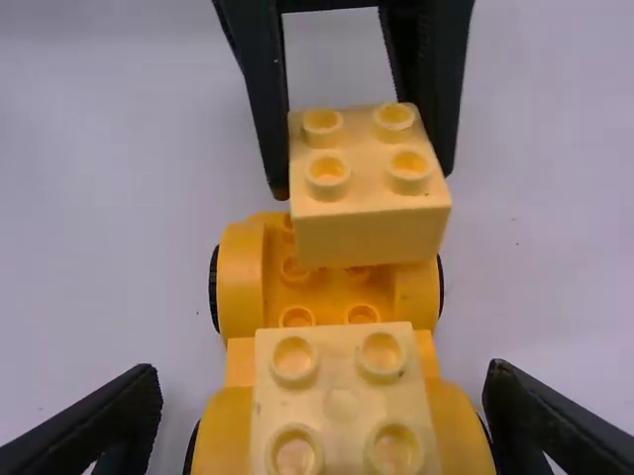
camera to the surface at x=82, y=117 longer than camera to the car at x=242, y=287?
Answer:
Yes.
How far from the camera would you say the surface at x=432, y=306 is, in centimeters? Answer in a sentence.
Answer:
The z-distance from the camera to the surface at x=432, y=306 is 9.7 centimeters.
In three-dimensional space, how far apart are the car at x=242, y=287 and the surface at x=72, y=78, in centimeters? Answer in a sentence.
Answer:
The car at x=242, y=287 and the surface at x=72, y=78 are 18.9 centimeters apart.
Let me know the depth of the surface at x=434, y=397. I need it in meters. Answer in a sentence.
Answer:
In camera coordinates, the surface at x=434, y=397 has a depth of 0.078 meters.
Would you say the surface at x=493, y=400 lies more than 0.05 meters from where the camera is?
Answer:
Yes.
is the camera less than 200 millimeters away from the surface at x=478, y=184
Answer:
Yes.
